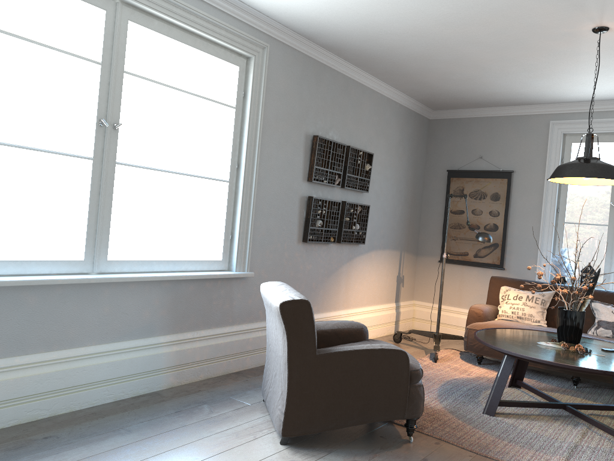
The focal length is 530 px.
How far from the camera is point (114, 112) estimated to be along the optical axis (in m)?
3.21

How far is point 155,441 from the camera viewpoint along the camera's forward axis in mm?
2750

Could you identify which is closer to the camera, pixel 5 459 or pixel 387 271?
pixel 5 459

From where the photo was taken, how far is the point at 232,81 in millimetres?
4191

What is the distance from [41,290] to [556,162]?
17.0 feet

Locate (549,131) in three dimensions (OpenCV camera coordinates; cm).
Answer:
(266, -105, 584)

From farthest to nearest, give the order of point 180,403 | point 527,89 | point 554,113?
1. point 554,113
2. point 527,89
3. point 180,403

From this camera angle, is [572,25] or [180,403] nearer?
[180,403]

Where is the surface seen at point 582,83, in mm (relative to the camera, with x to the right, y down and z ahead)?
(2583, -1347, 4984)

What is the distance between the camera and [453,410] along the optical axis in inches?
143

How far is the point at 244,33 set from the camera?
12.9 feet

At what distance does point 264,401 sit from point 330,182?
85.9 inches

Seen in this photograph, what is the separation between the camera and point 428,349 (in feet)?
18.3

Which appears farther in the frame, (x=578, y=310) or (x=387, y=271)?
(x=387, y=271)

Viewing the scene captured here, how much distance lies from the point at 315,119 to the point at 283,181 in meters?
0.71

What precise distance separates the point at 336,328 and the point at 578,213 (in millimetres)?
3569

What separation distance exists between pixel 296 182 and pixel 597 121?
3347mm

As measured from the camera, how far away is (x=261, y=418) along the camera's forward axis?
3.20 m

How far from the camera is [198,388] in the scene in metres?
3.66

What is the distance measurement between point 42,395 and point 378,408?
184 centimetres

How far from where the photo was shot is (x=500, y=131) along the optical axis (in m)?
6.19

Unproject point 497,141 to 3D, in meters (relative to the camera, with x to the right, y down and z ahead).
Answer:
(2.22, -0.99, 6.21)

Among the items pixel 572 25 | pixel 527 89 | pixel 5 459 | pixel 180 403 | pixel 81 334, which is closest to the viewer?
pixel 5 459
